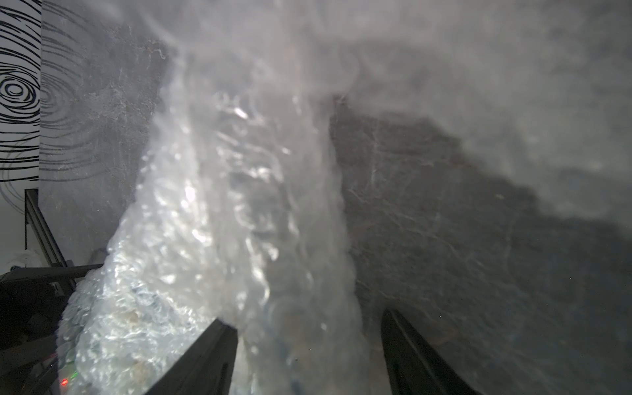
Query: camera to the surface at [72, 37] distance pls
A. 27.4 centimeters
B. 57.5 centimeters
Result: A
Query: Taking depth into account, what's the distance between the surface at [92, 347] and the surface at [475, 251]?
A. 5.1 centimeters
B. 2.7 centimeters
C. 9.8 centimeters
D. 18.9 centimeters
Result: D
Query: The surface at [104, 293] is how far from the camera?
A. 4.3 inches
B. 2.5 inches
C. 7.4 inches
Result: A
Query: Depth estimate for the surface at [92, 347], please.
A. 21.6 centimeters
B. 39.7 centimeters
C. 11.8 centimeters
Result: C
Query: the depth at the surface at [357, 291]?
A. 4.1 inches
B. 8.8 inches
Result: A
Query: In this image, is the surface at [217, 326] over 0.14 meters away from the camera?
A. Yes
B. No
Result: B
